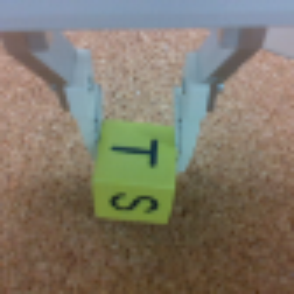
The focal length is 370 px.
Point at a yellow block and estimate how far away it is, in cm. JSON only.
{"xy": [134, 180], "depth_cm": 16.4}
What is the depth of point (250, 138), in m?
0.219
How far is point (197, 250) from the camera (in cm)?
17.7
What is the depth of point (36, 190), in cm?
19.0
